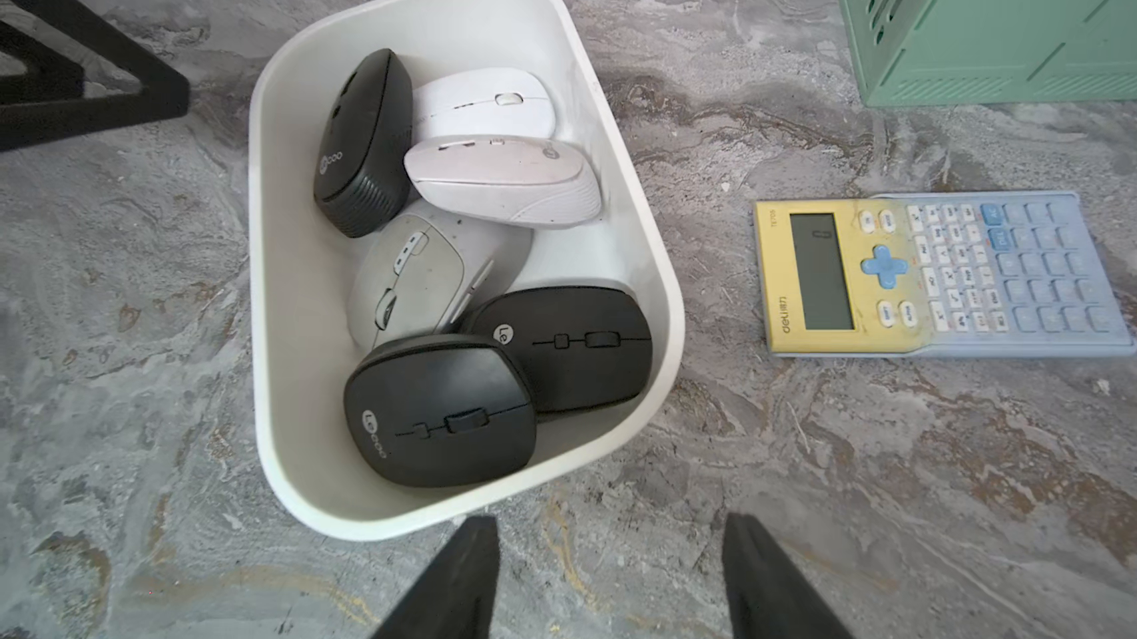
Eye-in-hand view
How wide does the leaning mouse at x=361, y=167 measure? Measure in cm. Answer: I'd put it at 4.6 cm.
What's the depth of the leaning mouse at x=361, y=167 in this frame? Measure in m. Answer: Its depth is about 0.219 m.
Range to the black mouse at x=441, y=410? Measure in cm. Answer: It's about 17.6 cm away.
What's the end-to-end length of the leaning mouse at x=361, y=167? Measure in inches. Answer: Around 3.9 in, longest side.
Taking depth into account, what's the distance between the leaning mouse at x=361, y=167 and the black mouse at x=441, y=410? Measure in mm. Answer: Approximately 121 mm.
